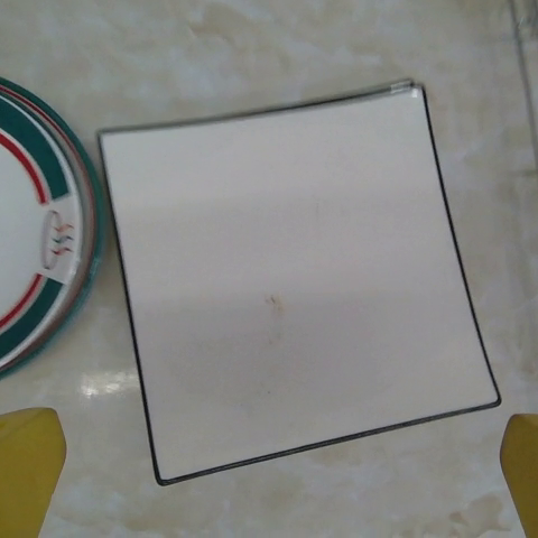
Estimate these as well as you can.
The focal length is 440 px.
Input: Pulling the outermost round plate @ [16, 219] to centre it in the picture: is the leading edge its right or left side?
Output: right
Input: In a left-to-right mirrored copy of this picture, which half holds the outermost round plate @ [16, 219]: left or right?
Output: right
